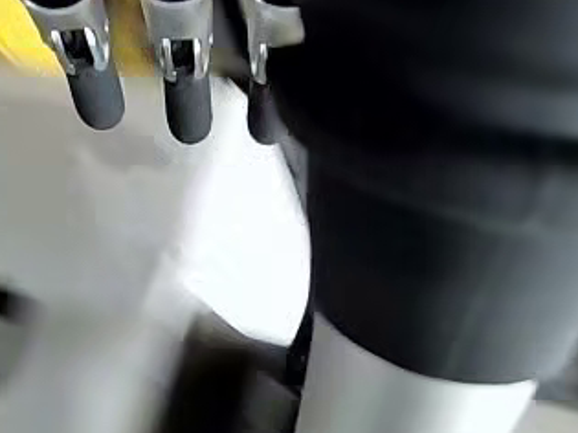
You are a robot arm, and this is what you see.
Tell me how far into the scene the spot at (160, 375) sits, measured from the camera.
The camera is 21.8 cm from the spot at (160, 375).
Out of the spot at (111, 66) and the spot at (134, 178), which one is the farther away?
The spot at (134, 178), it's more distant.
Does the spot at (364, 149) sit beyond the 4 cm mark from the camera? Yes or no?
yes
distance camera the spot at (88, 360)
It's 22.4 cm away.
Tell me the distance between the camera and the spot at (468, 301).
About 7.1 cm.
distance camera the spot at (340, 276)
I'd estimate 8.1 cm.
